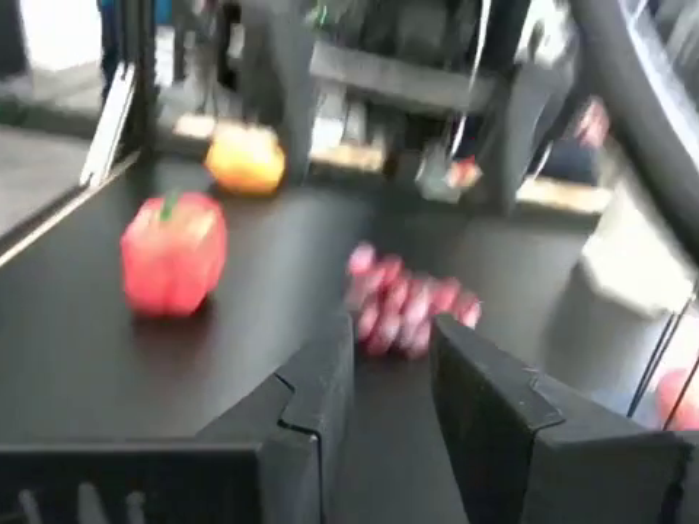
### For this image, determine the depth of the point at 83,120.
Roughly 0.649 meters from the viewpoint.

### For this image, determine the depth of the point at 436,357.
Roughly 0.095 meters from the viewpoint.

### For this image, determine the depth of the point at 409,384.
Roughly 0.349 meters from the viewpoint.

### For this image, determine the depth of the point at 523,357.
Roughly 0.400 meters from the viewpoint.

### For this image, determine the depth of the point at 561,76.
Roughly 0.222 meters from the viewpoint.

